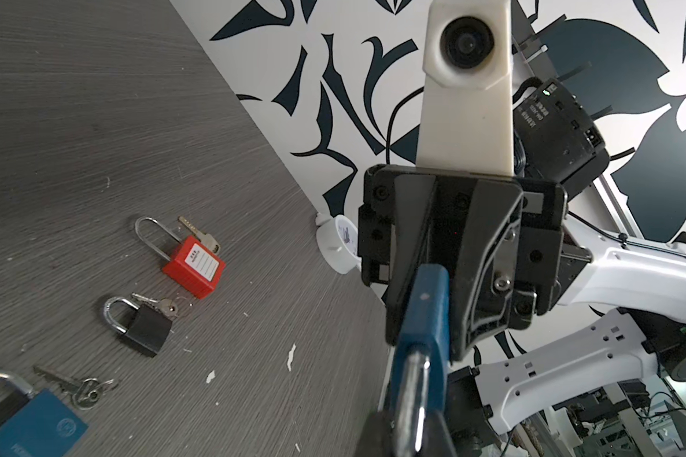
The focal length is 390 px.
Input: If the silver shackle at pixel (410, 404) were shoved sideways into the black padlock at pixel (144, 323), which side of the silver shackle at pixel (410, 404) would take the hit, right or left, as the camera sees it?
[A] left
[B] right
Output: A
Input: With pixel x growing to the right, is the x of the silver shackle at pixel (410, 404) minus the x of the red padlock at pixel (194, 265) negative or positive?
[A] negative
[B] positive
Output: B
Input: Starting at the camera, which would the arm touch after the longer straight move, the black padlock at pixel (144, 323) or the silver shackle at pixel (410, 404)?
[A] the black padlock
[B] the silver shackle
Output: A
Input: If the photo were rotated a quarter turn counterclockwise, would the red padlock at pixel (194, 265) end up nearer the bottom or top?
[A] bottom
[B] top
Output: A
